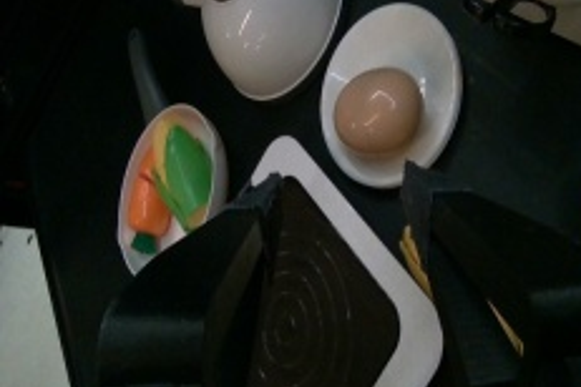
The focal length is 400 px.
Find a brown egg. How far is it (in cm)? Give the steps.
Pixel: (376, 111)
Endpoints: (335, 111), (421, 111)
Size in the image = 421 − 335 = 86 px
Real size ≈ 5.4 cm
Distance from the camera = focal length × real size / size in the image = 400 × 5.4 / 86 = 25.1 cm
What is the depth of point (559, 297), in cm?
7.1
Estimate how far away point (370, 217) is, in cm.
26.0
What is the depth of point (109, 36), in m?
0.51
